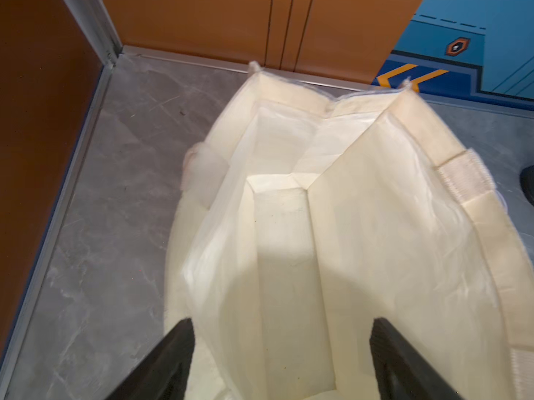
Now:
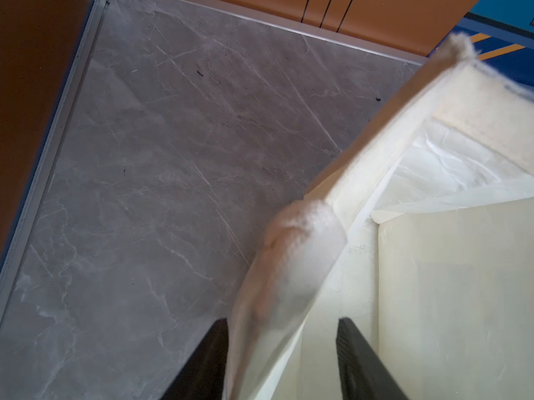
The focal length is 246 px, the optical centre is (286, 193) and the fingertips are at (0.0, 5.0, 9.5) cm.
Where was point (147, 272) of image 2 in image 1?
[141, 263]
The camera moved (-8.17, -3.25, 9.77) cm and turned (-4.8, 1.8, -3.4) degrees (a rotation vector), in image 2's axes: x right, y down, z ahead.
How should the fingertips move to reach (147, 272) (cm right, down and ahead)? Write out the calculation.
Same point in image 1: (141, 263)
Lens distortion: small
Corrected for the turn = (141, 263) rotated by (4.8, -1.8, 3.4) degrees = (130, 233)
Parallax in y = 233 − 272 = -39 px
Pixels from centre = 233 − 193 = 40 px
Depth = (focal length × move down − pixels from centre × move ahead) / parallax = (246 × (-3.25) − 40 × 9.77) / (-39) = (-799.5 − 390.8) / (-39) = -1190.3 / (-39) = 30.5 cm
Right of the camera ≈ -17.1 cm
Down from the camera ≈ 9.2 cm
From the fingertips = (right, down, depth) − fingertips = (-17.1, 9.2, 30.5) − (0.0, 5.0, 9.5) = (-17.1, 4.2, 21.0) cm
Is that point where the fingertips would close? no
